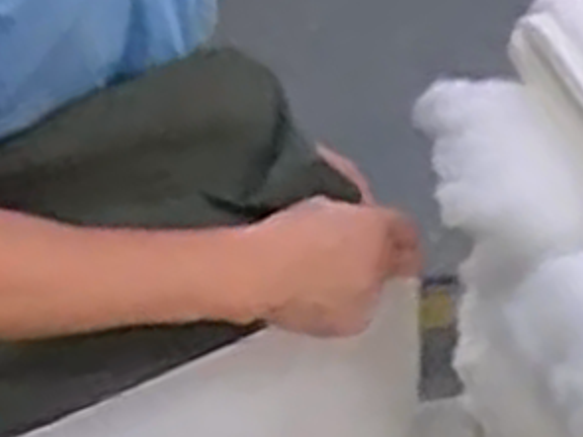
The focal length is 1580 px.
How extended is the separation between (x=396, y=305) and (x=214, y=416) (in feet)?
0.470

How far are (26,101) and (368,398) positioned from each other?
324mm

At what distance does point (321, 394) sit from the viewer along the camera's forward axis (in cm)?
108.1

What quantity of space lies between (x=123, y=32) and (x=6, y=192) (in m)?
0.127

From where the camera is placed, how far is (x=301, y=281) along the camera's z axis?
39.95 inches

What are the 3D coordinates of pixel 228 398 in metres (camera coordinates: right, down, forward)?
(-0.042, 0.120, 1.053)

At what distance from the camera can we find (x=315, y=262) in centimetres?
101.6

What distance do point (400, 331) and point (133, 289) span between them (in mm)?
207

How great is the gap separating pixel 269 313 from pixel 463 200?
14.3cm

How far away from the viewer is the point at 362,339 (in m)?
1.064

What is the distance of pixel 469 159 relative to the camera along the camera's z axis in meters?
1.014

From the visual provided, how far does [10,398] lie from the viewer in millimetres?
983

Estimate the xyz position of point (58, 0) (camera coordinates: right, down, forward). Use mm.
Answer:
(-140, -130, 950)

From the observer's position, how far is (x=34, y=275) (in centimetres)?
93.3

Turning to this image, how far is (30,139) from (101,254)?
93mm

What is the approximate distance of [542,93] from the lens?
3.370 feet

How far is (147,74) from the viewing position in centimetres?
104.2

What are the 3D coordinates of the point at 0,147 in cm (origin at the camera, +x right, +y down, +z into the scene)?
(-18.1, -4.4, 98.2)
